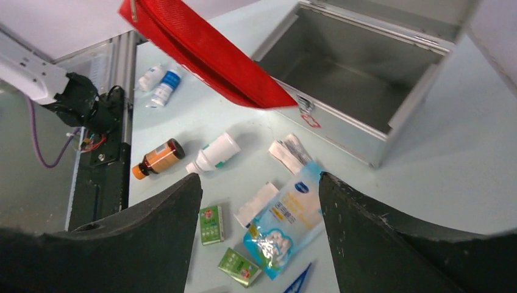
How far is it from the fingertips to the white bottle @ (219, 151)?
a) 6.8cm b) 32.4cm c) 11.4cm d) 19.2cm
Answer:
b
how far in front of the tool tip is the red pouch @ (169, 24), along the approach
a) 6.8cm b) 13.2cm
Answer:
b
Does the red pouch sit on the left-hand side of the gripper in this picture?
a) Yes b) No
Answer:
a
